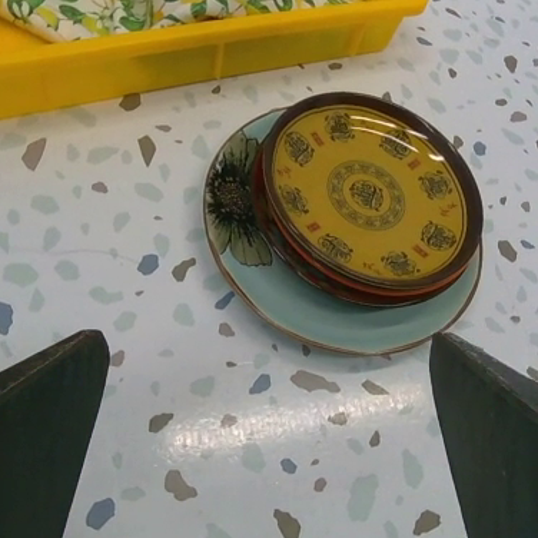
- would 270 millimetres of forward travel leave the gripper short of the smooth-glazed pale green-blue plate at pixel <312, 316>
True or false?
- false
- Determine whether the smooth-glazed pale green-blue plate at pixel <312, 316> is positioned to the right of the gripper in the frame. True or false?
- true
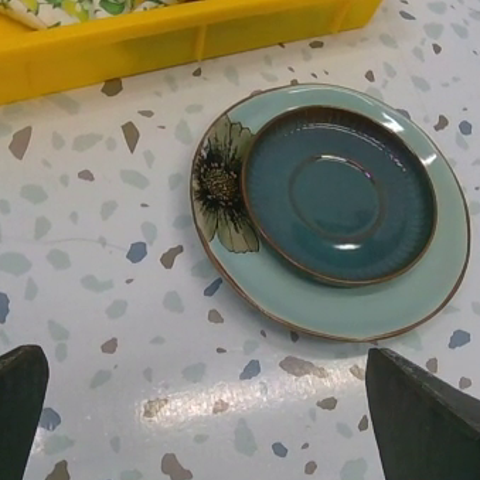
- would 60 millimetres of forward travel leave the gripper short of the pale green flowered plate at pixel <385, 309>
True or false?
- true
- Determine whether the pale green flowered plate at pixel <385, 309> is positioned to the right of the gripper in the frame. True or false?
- true
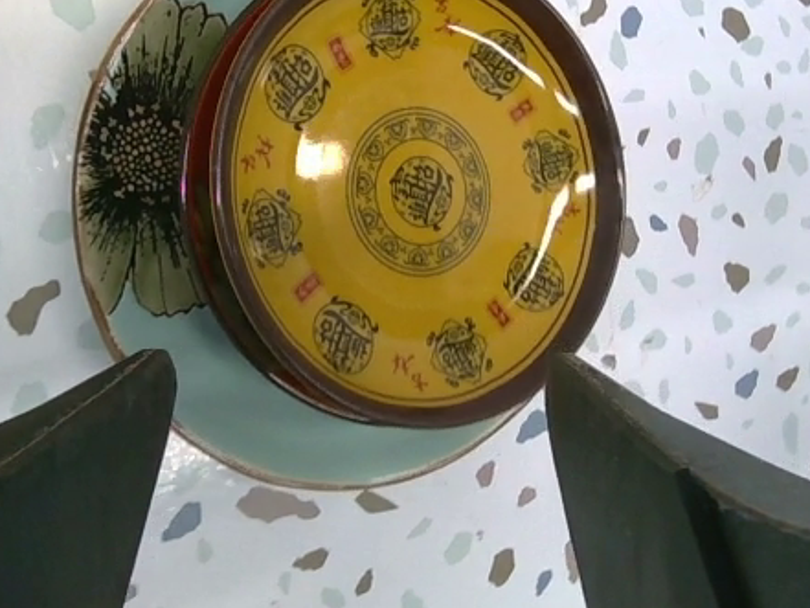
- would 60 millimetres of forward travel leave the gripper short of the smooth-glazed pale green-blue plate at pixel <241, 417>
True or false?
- false
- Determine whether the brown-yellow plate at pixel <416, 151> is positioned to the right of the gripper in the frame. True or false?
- true
